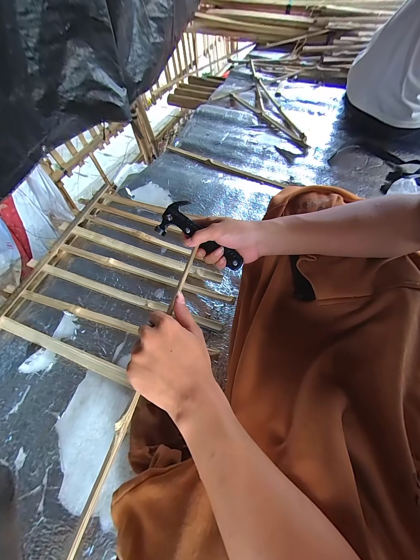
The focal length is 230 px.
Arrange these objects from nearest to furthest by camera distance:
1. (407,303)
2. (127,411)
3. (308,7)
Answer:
(127,411)
(407,303)
(308,7)

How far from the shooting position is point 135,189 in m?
0.741

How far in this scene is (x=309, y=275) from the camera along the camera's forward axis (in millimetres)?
364

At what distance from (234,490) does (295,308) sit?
244 mm

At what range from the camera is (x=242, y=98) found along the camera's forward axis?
1.011m

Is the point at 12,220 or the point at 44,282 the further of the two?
the point at 12,220

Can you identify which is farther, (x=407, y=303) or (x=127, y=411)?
(x=407, y=303)

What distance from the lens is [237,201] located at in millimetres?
697

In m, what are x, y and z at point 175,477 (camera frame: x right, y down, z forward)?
(-0.036, 0.207, 0.238)

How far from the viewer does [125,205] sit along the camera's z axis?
69.8 cm

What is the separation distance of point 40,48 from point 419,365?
1.279m

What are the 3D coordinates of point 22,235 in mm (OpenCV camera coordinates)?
(-742, -178, 901)

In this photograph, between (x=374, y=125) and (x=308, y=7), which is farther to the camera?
(x=308, y=7)

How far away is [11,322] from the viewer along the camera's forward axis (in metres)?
0.496

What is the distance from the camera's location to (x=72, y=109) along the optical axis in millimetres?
926

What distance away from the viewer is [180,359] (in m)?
0.248

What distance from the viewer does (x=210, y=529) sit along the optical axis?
208 mm

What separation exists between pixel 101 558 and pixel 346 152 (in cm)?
114.9

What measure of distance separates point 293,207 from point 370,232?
0.416 feet

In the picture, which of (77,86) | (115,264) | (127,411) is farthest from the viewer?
(77,86)

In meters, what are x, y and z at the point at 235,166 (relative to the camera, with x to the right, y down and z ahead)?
(0.091, -0.406, 0.816)

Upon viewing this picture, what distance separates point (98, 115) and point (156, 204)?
25.51 inches

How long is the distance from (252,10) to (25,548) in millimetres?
2152
